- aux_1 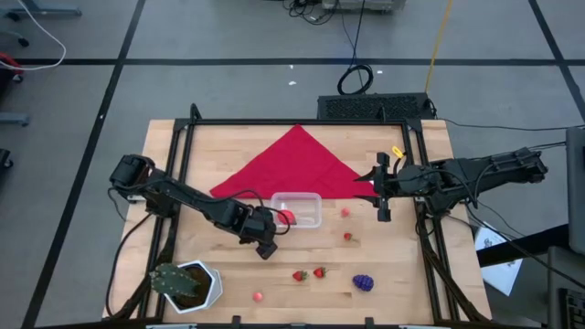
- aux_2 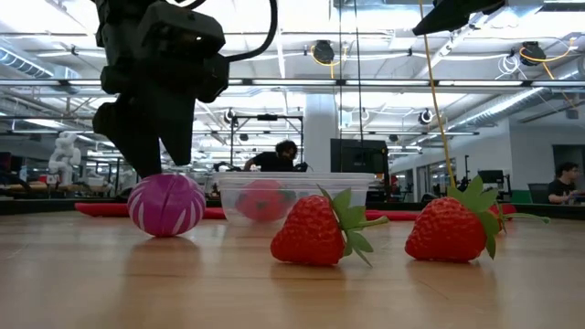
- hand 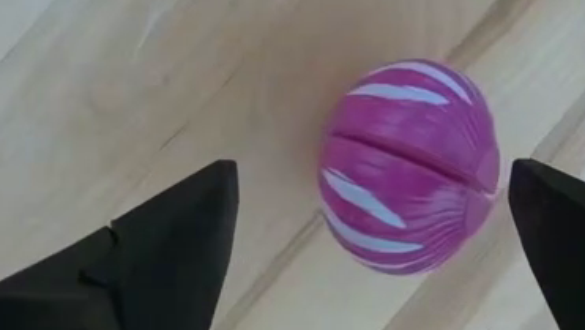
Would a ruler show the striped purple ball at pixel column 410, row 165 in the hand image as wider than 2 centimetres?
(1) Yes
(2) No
(1) Yes
